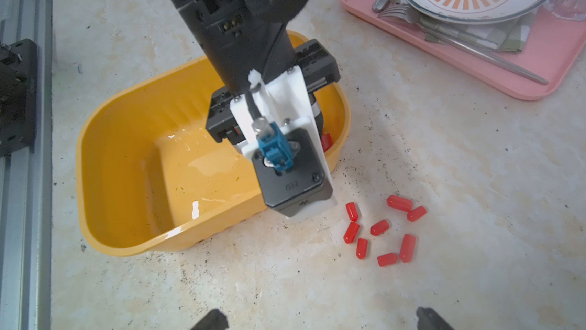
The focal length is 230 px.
1. I need to center on the pink tray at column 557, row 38. Shift left or right?
Right.
2. how to center the jaws on the green checked cloth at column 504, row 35? left or right, up or down, how much
8.5 inches to the right, 4.3 inches up.
3. Along the direction of approach, how far does the shallow yellow plastic storage box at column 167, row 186 lie ahead of the tips?
6.7 inches.
4. What lateral offset separates the shallow yellow plastic storage box from the gripper's fingertips?
7.1 inches to the left.
5. From where this photo was taken, how far away is the pink tray?
11.4 inches.
6. What distance along the pointing axis separates the jaws from the green checked cloth?
10.2 inches.
